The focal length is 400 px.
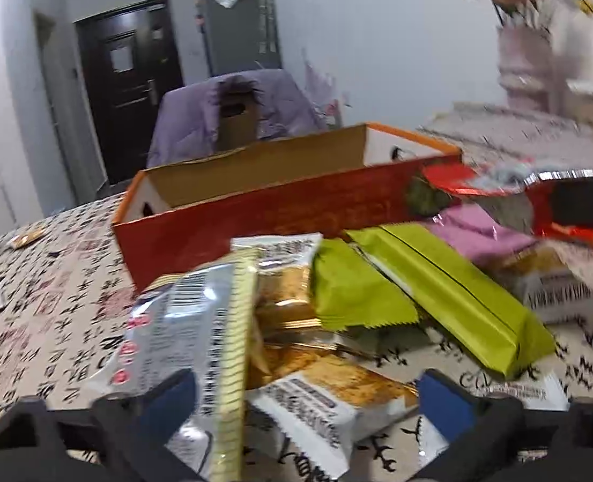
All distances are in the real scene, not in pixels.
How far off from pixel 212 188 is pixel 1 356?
345 millimetres

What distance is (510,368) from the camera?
177mm

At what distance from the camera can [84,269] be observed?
1.364ft

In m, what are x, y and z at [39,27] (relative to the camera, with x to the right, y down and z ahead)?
(-2.420, -2.077, 2.809)

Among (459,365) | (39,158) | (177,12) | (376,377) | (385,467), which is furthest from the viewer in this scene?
(177,12)

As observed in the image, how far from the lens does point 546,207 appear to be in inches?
6.37

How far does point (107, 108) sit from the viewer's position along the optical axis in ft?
13.76

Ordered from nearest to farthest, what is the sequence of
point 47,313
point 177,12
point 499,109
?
point 47,313 → point 499,109 → point 177,12

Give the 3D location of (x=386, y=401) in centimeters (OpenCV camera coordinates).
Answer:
(4.1, 7.4, 17.1)

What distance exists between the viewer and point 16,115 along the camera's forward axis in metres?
2.16

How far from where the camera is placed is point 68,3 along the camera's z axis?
348.2cm

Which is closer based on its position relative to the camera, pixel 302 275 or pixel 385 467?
pixel 385 467

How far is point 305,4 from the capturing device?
216.6 centimetres

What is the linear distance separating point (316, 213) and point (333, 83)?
6.549 ft

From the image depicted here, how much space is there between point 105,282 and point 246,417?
0.861 ft

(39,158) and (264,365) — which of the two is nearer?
(264,365)

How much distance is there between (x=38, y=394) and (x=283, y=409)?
7.70 inches

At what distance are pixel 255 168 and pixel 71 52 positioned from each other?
178.93 inches

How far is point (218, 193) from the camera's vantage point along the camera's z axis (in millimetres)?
540

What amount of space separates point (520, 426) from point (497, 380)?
13.0 cm

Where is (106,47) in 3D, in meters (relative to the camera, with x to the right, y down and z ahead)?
(-2.222, -2.303, 3.937)

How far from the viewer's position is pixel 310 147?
0.55 m

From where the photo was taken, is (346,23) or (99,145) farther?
(99,145)
